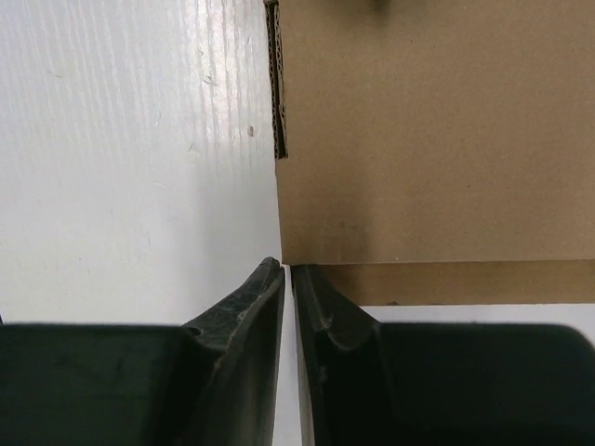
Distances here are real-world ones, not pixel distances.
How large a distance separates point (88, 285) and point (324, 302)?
0.478 ft

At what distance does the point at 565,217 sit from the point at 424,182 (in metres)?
0.051

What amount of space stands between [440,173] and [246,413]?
3.80 inches

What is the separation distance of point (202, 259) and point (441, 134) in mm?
118

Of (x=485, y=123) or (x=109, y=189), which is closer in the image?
(x=485, y=123)

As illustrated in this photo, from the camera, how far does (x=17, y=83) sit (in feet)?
0.524

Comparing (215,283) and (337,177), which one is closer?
(337,177)

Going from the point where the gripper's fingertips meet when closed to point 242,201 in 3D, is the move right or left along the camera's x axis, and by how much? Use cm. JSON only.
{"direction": "left", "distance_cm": 2.1}

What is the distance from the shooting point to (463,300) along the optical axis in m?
0.147

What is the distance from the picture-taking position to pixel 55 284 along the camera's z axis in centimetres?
18.7

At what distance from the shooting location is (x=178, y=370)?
0.102 ft

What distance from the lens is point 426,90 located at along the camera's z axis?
11.6 centimetres

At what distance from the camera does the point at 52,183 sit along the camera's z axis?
0.171 meters

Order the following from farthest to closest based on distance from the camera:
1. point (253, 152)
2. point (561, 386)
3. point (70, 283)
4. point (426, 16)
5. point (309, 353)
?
point (70, 283) → point (253, 152) → point (426, 16) → point (309, 353) → point (561, 386)

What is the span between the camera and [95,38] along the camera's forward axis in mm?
152

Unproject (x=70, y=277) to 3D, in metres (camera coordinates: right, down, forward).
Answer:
(-0.115, 0.029, 0.185)

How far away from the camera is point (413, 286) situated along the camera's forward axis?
0.146 meters

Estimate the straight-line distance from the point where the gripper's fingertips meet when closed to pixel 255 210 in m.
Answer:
0.032

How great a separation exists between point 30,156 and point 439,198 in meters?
0.180

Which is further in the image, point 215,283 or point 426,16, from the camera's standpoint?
point 215,283

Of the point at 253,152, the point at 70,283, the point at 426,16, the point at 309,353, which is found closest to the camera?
the point at 309,353

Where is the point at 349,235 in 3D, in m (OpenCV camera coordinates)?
(0.019, 0.005, 0.130)

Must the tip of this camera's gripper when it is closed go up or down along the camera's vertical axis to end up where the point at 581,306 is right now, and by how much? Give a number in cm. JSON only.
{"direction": "down", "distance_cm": 2.1}

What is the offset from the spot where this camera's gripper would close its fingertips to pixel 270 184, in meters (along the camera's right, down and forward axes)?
(-0.009, -0.034, 0.013)

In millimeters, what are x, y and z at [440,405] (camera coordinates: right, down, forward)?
(12, 15, 30)

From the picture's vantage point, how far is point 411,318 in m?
0.173

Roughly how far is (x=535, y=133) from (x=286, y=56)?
85 millimetres
